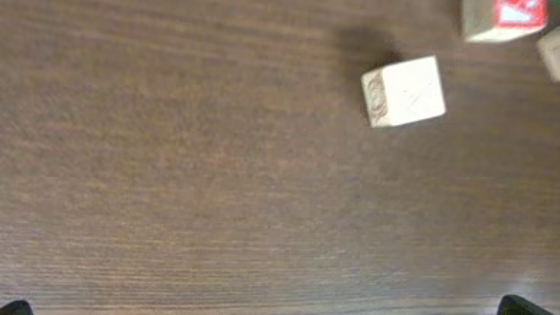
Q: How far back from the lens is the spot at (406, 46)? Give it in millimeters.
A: 274 mm
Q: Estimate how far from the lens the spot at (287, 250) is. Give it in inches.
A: 10.4 in
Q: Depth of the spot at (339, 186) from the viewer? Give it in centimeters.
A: 26.9 cm
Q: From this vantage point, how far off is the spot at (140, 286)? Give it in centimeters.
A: 25.0 cm
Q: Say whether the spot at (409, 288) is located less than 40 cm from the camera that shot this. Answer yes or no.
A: Yes
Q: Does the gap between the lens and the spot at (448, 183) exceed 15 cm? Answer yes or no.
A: Yes
